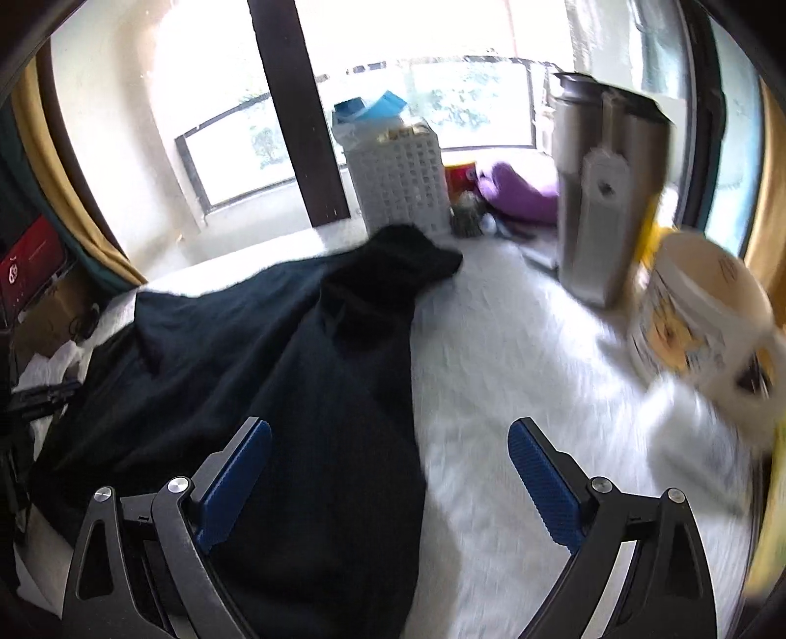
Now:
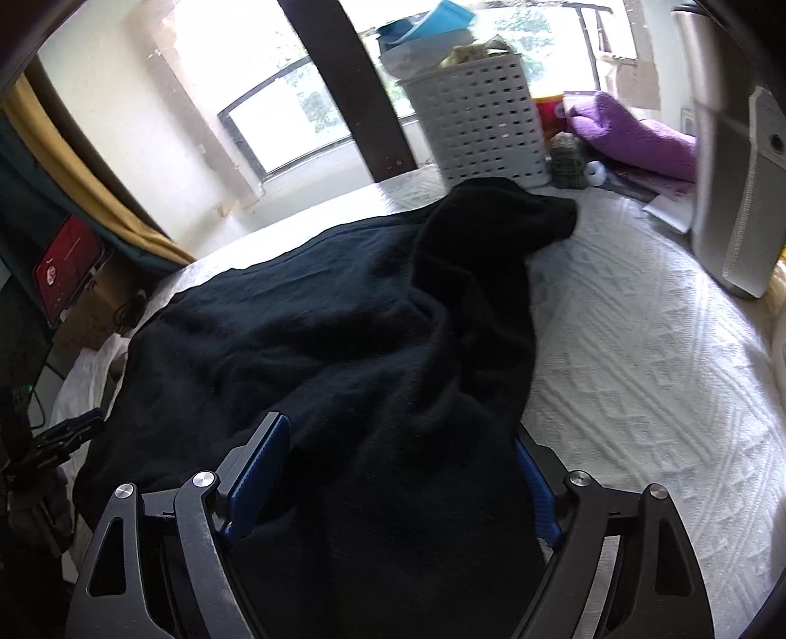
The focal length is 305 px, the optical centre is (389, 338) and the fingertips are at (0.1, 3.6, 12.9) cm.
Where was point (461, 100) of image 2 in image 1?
[387, 168]
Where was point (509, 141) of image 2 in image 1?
[420, 201]
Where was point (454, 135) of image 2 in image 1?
[379, 195]
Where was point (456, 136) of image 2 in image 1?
[380, 196]
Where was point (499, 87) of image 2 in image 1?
[417, 160]
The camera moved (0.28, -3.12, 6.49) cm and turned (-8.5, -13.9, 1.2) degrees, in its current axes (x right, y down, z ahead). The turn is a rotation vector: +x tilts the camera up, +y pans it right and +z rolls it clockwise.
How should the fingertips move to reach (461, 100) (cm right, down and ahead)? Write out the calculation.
Same point in image 1: (387, 168)
Lens distortion: too large to triangulate
Estimated depth ≈ 16.3 cm
Right of the camera ≈ 5.1 cm
Down from the camera ≈ -16.9 cm
Offset = (right, down, depth) − fingertips = (5.1, -16.9, 16.3) − (0.1, 3.6, 12.9) = (5.0, -20.5, 3.4) cm
Would the fingertips close on that exact spot? no
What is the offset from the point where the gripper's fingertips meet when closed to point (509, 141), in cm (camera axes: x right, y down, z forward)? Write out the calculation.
Same point in image 1: (420, 201)
Lens distortion: too large to triangulate
Estimated depth ≈ 18.1 cm
Right of the camera ≈ 9.0 cm
Down from the camera ≈ -14.8 cm
Offset = (right, down, depth) − fingertips = (9.0, -14.8, 18.1) − (0.1, 3.6, 12.9) = (8.9, -18.4, 5.2) cm
Would the fingertips close on that exact spot? no
